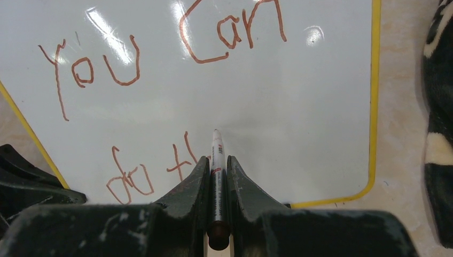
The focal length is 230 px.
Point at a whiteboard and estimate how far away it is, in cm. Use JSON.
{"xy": [129, 75], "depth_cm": 21.2}
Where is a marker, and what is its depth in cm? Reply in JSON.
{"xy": [217, 230], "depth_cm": 8.6}
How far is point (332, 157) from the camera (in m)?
0.231
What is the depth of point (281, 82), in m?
0.203
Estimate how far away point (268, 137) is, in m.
0.228
